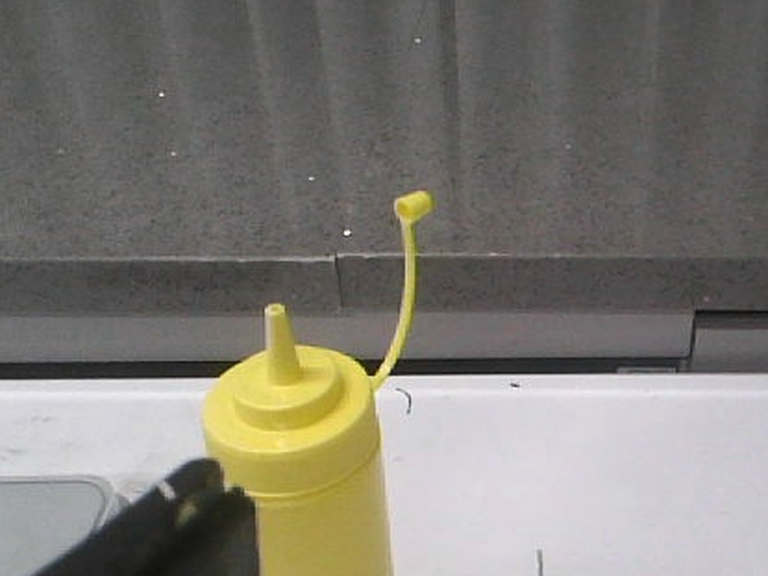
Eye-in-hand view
* **left or right from the gripper to the bottle:** left
* **forward end effector travel left to the bottle:** 0.18 meters
